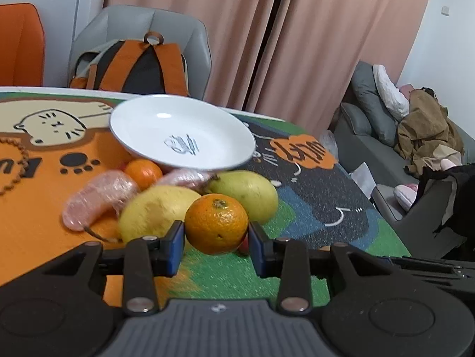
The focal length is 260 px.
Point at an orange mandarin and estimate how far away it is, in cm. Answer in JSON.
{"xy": [216, 224], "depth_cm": 13.6}
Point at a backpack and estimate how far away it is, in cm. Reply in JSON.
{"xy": [139, 65], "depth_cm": 69.9}
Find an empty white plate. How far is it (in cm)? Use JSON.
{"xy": [180, 131], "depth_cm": 40.8}
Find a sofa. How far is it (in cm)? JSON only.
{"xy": [375, 154], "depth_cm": 157.1}
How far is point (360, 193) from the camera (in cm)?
41.8
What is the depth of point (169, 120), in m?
0.414
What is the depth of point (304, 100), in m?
1.832
